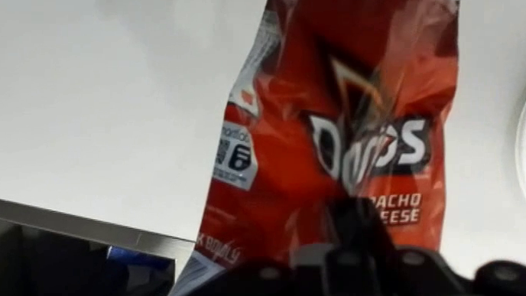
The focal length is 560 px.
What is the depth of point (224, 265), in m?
0.17
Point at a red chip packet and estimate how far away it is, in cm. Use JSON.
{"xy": [346, 83], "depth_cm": 15.5}
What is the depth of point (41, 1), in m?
0.42
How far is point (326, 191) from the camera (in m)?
0.16
